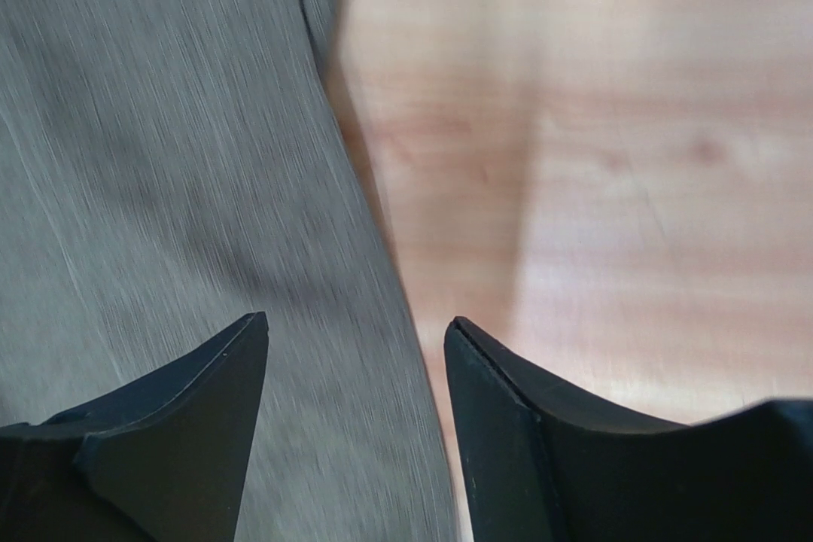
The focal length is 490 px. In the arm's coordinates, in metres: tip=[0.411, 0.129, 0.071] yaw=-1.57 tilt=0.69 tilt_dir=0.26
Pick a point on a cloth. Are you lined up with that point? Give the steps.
Cloth: pixel (122, 202)
Going straight down, the gripper lands at: (381, 283)
Offset right in the picture ~ -0.117 m
Offset up in the picture ~ 0.032 m
Picture right, in the arm's axes = (cos(yaw), sin(yaw)) = (cos(-1.57), sin(-1.57)) = (0.001, -1.000)
Picture up, in the arm's axes = (-sin(yaw), cos(yaw)) = (1.000, 0.001)
Move = offset right * picture right + offset up * picture up = -0.117 * (0.001, -1.000) + 0.032 * (1.000, 0.001) = (0.032, 0.117) m
Goal = tip + move = (0.411, 0.129) + (0.032, 0.117) = (0.443, 0.246) m
Length of the move = sqrt(0.032**2 + 0.117**2) = 0.121 m
Lined up (within 0.02 m)? 0.121 >= 0.02, so no
